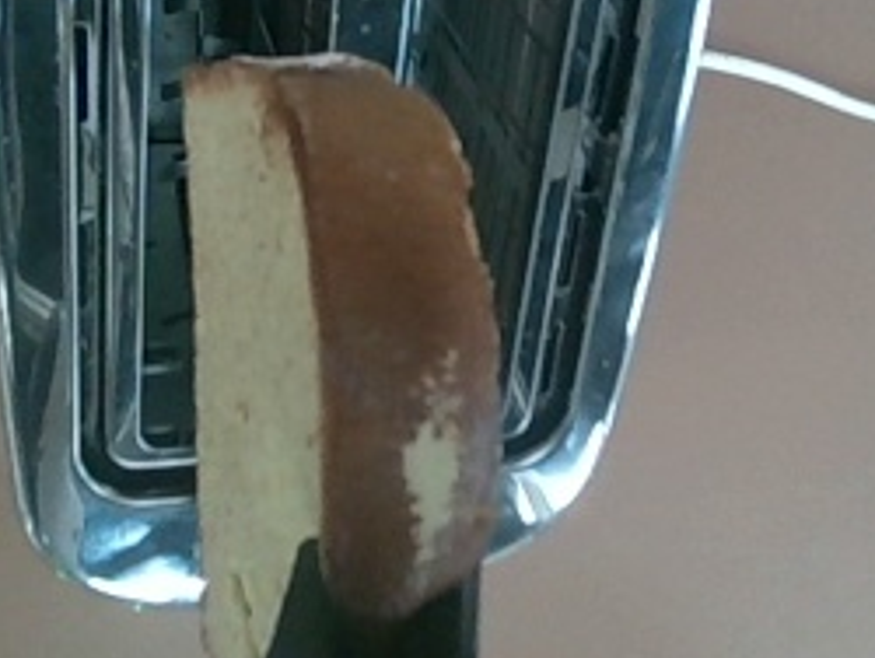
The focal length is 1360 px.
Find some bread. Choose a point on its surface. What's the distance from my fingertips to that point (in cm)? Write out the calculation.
Where the fingertips would meet: at (395, 624), depth ≈ 16.4 cm
Bread: at (348, 327), depth ≈ 13.7 cm
Ahead = object depth - fingertip depth = 13.7 - 16.4 = -2.7 cm
Right of the fingertips ≈ -0.3 cm
Down from the fingertips ≈ -4.0 cm
Straight-line distance = sqrt(ahead^2 + right^2 + down^2) = sqrt((-2.7)^2 + (-0.3)^2 + (-4.0)^2) = 4.8 cm
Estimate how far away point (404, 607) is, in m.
0.138
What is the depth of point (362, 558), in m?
0.136
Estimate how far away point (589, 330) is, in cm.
33.5
